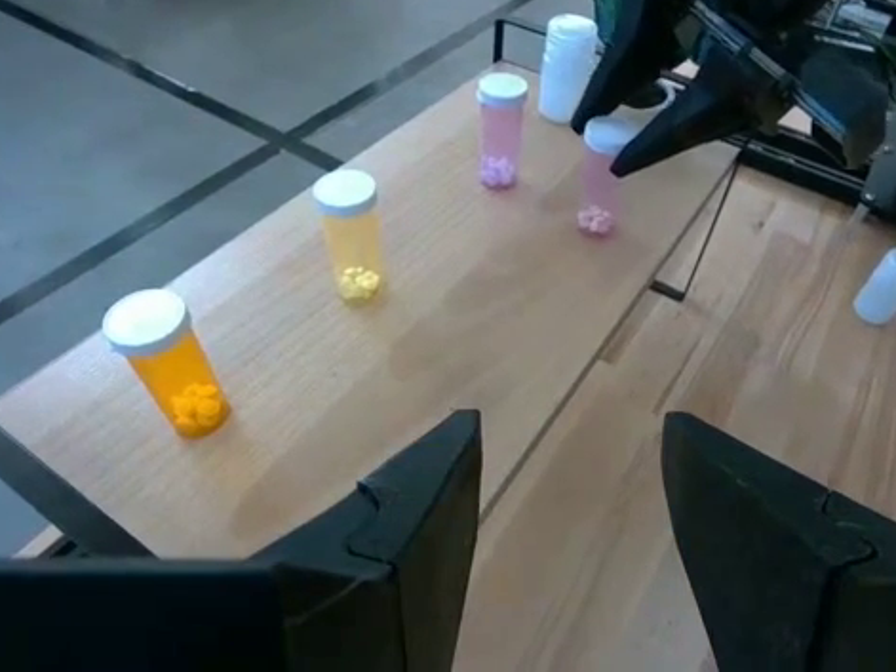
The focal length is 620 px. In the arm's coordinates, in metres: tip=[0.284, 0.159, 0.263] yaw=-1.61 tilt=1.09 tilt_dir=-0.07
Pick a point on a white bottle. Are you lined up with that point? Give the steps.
White bottle: at (571, 65)
Where the gripper would land, going straight down: (534, 652)
Offset right in the image ≈ 0.022 m
Offset up in the image ≈ 0.334 m
Image right, in the arm's axes = (cos(yaw), sin(yaw)) = (cos(-1.61), sin(-1.61)) = (-0.039, -0.999)
Image up, in the arm's axes = (-sin(yaw), cos(yaw)) = (0.999, -0.039)
Move = offset right · image right + offset up · image up = 0.022 · (-0.039, -0.999) + 0.334 · (0.999, -0.039) = (0.333, -0.035) m
New position = tip + move = (0.284, 0.159) + (0.333, -0.035) = (0.617, 0.124) m
Distance to move = √(0.333² + (-0.035)²) = 0.335 m
Lined up (within 0.02 m)? 0.335 ≥ 0.02, so no
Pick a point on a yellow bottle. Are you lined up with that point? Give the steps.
Yellow bottle: at (349, 237)
Where the gripper would land, going straight down: (534, 652)
Offset right in the image ≈ -0.084 m
Offset up in the image ≈ 0.156 m
Image right, in the arm's axes = (cos(yaw), sin(yaw)) = (cos(-1.61), sin(-1.61)) = (-0.039, -0.999)
Image up, in the arm's axes = (-sin(yaw), cos(yaw)) = (0.999, -0.039)
Move = offset right · image right + offset up · image up = -0.084 · (-0.039, -0.999) + 0.156 · (0.999, -0.039) = (0.159, 0.078) m
New position = tip + move = (0.284, 0.159) + (0.159, 0.078) = (0.443, 0.237) m
Distance to move = √(0.159² + 0.078²) = 0.177 m
Lined up (within 0.02 m)? 0.177 ≥ 0.02, so no
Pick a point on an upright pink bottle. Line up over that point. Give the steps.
Upright pink bottle: at (598, 176)
Where the gripper would land, going straight down: (534, 652)
Offset right in the image ≈ 0.036 m
Offset up in the image ≈ 0.247 m
Image right, in the arm's axes = (cos(yaw), sin(yaw)) = (cos(-1.61), sin(-1.61)) = (-0.039, -0.999)
Image up, in the arm's axes = (-sin(yaw), cos(yaw)) = (0.999, -0.039)
Move = offset right · image right + offset up · image up = 0.036 · (-0.039, -0.999) + 0.247 · (0.999, -0.039) = (0.245, -0.046) m
New position = tip + move = (0.284, 0.159) + (0.245, -0.046) = (0.529, 0.113) m
Distance to move = √(0.245² + (-0.046)²) = 0.249 m
Already lined up (within 0.02 m)? 0.249 ≥ 0.02, so no
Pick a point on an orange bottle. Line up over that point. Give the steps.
Orange bottle: at (168, 360)
Where the gripper would land, going straight down: (534, 652)
Offset right in the image ≈ -0.131 m
Offset up in the image ≈ 0.077 m
Image right, in the arm's axes = (cos(yaw), sin(yaw)) = (cos(-1.61), sin(-1.61)) = (-0.039, -0.999)
Image up, in the arm's axes = (-sin(yaw), cos(yaw)) = (0.999, -0.039)
Move = offset right · image right + offset up · image up = -0.131 · (-0.039, -0.999) + 0.077 · (0.999, -0.039) = (0.082, 0.128) m
New position = tip + move = (0.284, 0.159) + (0.082, 0.128) = (0.366, 0.287) m
Distance to move = √(0.082² + 0.128²) = 0.152 m
Already lined up (within 0.02 m)? 0.152 ≥ 0.02, so no
